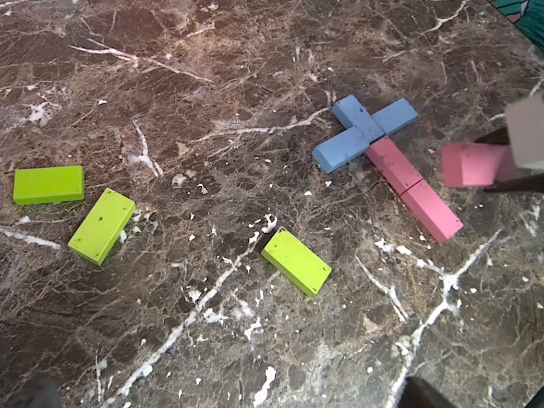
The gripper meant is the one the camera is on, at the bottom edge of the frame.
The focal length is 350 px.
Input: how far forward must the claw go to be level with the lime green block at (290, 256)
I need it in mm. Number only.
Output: 206
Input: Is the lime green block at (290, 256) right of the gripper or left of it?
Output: right
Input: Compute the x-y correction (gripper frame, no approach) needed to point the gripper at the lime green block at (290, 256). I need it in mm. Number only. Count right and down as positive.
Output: (58, 104)
